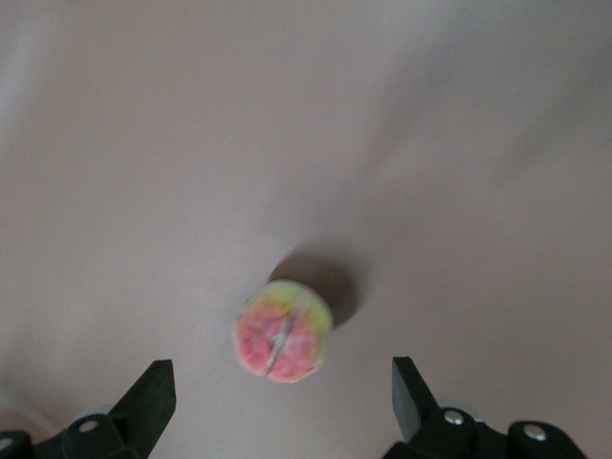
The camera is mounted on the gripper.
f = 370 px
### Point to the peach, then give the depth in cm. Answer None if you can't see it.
(284, 331), 27 centimeters

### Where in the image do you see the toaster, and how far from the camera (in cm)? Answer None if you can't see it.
None

